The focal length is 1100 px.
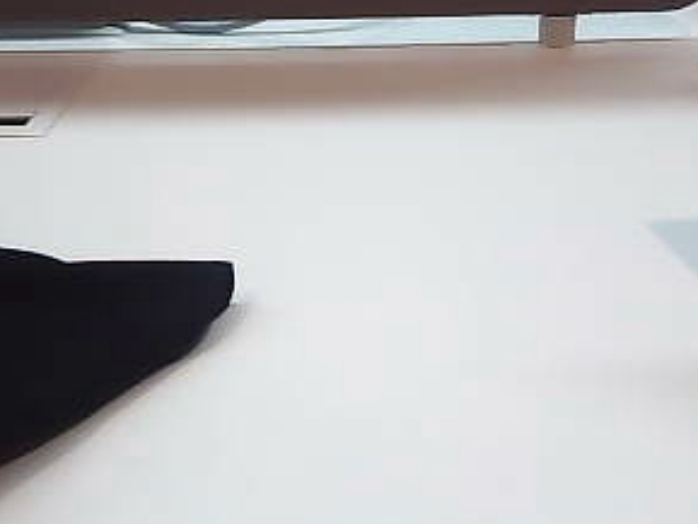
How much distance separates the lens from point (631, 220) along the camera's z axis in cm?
50.7

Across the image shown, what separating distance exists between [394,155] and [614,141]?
4.70 inches

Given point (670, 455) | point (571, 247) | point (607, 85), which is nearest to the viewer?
point (670, 455)

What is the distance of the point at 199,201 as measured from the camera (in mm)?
542

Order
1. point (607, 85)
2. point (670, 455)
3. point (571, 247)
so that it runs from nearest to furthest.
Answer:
point (670, 455) → point (571, 247) → point (607, 85)

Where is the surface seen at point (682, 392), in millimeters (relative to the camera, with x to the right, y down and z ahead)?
(118, 46, 386)

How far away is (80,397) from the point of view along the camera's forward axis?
38.2 centimetres

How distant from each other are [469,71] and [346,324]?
316 mm

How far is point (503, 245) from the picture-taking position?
0.491 meters

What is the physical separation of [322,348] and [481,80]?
317mm

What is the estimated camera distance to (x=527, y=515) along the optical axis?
1.089 ft

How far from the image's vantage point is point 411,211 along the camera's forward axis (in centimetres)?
52.5

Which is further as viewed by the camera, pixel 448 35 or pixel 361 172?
pixel 448 35

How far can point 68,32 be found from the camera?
783 mm

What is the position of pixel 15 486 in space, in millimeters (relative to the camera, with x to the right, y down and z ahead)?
(-107, 72, 352)

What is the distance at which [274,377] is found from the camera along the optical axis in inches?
15.85

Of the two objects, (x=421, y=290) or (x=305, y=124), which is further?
(x=305, y=124)

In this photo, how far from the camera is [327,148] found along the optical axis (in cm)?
59.7

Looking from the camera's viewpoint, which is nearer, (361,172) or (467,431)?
(467,431)

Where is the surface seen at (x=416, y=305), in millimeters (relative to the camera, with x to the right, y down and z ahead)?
(28, 18, 446)

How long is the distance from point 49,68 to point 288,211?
0.279m

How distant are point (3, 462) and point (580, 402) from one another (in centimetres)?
19.7

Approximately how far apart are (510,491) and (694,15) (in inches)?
21.28
